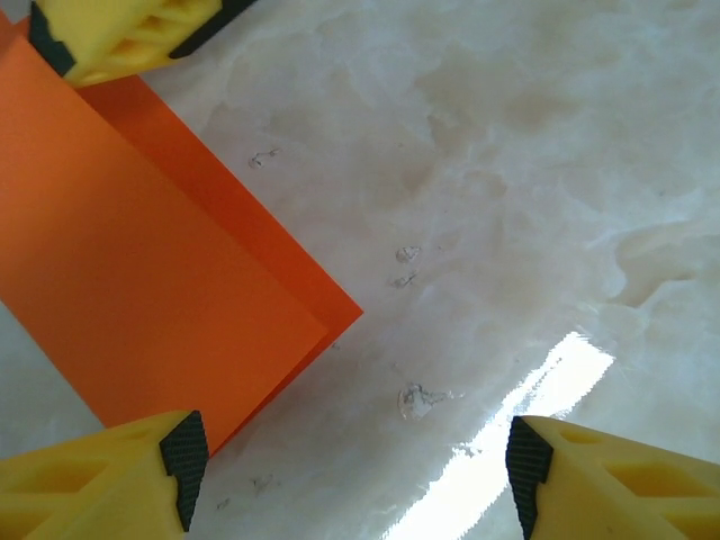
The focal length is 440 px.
What's the camera depth reading for the spot at x=698, y=43?
Answer: About 19.6 cm.
What's the camera depth reading for the spot at x=295, y=33?
Answer: About 19.3 cm.
What's the camera depth reading for the spot at x=163, y=161?
Answer: About 18.1 cm.
